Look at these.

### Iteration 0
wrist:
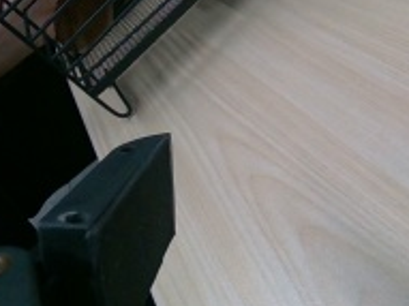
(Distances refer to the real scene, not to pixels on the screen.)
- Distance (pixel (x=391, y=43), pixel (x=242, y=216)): 4.1 inches.
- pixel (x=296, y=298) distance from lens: 6.5 inches.
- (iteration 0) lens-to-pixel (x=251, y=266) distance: 7.3 inches.

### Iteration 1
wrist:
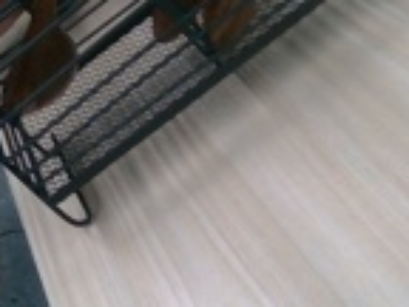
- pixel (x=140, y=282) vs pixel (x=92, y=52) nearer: Pixel (x=140, y=282).
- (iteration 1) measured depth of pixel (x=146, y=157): 12.1 inches.

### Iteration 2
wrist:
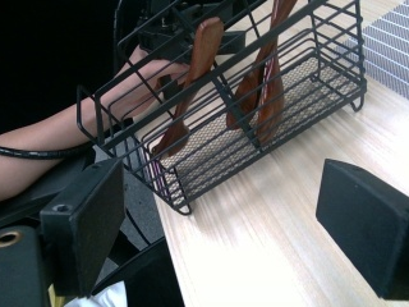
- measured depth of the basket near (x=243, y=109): 10.1 inches.
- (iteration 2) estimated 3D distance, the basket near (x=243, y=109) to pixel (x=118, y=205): 7.3 inches.
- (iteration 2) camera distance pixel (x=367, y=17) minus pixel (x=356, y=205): 9.6 inches.

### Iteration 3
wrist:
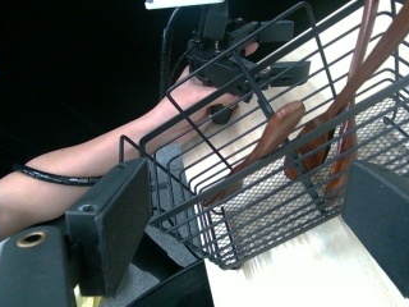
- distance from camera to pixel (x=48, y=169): 14.1 inches.
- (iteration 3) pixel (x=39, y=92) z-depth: 42.3 inches.

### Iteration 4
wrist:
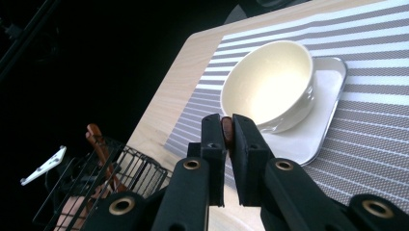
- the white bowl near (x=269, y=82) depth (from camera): 12.0 inches.

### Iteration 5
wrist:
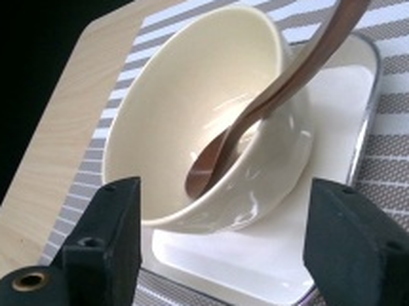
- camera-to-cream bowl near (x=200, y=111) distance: 10.3 inches.
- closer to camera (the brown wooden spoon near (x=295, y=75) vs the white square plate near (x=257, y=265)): The brown wooden spoon.
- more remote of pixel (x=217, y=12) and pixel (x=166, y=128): Pixel (x=166, y=128).
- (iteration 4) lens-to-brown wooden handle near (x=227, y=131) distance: 4.1 inches.
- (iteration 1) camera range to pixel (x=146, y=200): 11.4 inches.
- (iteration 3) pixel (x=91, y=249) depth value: 2.6 inches.
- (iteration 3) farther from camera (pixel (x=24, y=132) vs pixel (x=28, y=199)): Pixel (x=24, y=132).
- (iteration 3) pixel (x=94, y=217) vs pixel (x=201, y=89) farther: Pixel (x=201, y=89).
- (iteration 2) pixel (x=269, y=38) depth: 6.8 inches.
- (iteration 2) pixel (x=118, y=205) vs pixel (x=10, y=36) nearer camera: Pixel (x=118, y=205).
